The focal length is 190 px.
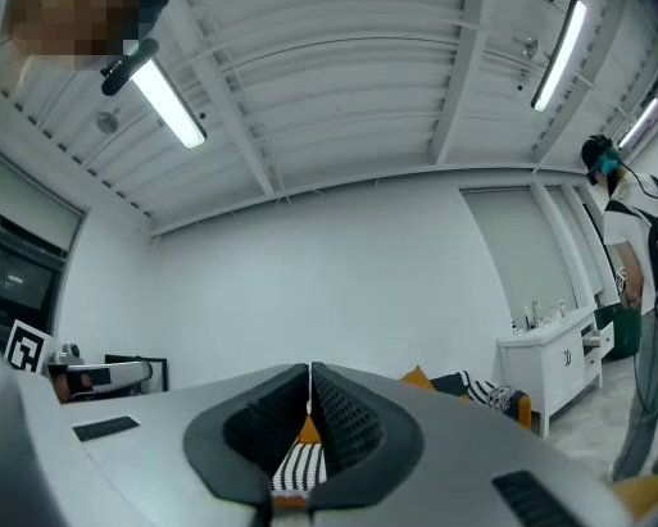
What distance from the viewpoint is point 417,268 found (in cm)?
186.0

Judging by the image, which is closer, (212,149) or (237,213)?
(212,149)

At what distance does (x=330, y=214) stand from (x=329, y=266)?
0.626m

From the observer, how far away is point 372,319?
1.715 m

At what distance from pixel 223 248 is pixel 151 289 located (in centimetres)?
128.7

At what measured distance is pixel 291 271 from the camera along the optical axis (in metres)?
1.962

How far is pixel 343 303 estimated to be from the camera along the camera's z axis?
1797mm

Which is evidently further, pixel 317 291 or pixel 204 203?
pixel 204 203

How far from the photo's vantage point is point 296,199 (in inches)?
91.26

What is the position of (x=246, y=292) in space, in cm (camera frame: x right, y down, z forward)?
(-86.0, 31.2, 191.7)

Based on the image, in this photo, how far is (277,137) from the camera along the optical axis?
1719 millimetres

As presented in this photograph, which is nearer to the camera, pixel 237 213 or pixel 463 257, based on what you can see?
pixel 463 257

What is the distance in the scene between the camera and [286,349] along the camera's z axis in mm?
1676

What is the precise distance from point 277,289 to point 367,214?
1266mm

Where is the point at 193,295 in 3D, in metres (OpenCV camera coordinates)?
(-1.603, 0.379, 1.964)

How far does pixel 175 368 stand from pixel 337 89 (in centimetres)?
330.1

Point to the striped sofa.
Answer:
(294, 466)

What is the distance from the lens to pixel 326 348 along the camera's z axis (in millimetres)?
1656
